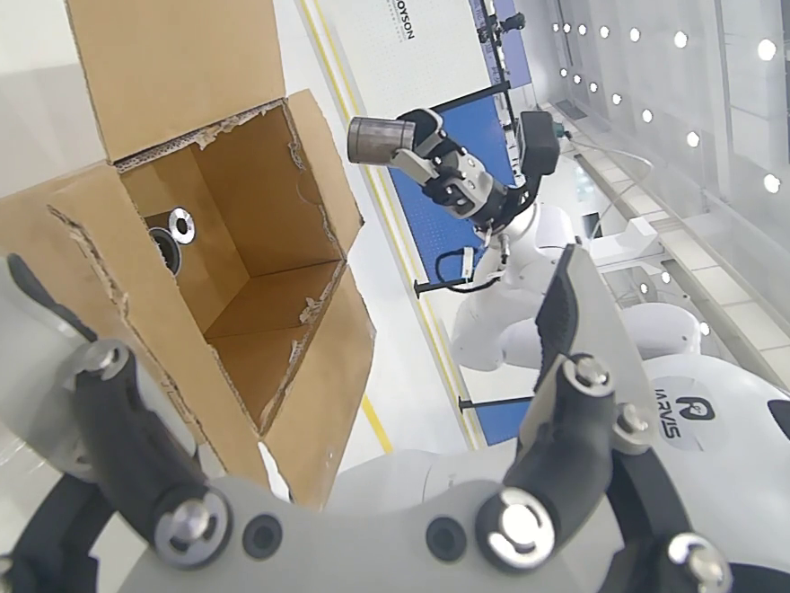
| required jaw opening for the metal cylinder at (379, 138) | 6.9 centimeters |
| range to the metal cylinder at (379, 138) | 46.1 centimeters |
